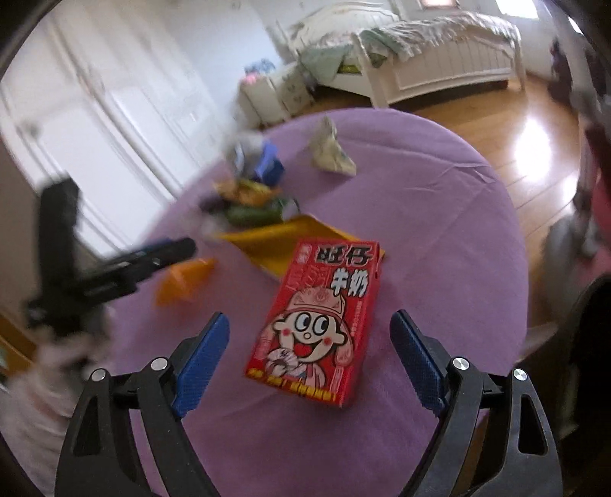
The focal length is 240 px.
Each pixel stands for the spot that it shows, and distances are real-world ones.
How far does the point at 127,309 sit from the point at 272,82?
250.5 centimetres

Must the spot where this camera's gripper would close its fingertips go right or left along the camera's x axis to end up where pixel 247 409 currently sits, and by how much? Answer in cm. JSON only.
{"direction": "left", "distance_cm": 3.8}

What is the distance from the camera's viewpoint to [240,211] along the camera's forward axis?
241 mm

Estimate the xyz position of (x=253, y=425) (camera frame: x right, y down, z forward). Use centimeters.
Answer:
(-3.2, 10.3, 11.4)

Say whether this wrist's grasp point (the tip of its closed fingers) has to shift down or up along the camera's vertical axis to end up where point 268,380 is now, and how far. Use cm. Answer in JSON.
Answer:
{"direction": "down", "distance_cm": 2.6}

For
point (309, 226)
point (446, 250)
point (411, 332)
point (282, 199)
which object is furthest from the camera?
point (282, 199)

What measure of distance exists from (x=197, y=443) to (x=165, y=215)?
1.380ft

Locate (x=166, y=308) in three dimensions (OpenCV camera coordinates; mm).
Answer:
(-161, 61, 233)

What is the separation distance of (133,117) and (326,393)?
96.1 centimetres

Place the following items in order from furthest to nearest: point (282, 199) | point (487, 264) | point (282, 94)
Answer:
point (282, 94) → point (282, 199) → point (487, 264)

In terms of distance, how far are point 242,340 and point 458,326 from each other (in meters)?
0.15

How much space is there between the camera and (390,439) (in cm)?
8.6

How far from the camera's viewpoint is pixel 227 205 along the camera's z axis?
27.2 cm

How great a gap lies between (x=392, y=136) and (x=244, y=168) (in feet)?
0.61

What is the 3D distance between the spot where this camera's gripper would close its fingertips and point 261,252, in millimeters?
86

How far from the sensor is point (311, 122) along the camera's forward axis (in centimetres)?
37.0

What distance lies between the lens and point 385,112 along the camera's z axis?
0.29 metres

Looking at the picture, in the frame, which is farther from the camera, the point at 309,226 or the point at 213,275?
the point at 213,275

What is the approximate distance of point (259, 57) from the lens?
6.748 feet

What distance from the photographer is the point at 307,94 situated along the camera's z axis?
7.513ft

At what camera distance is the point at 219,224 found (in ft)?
0.92

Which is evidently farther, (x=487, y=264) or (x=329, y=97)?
(x=329, y=97)

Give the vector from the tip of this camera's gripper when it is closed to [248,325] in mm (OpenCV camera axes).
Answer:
(-46, 18, 44)

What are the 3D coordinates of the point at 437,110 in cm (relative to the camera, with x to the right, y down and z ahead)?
(95.3, -105.5, 128.9)

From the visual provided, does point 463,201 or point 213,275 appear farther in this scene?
point 213,275

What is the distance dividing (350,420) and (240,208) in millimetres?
218

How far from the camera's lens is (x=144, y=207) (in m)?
0.57
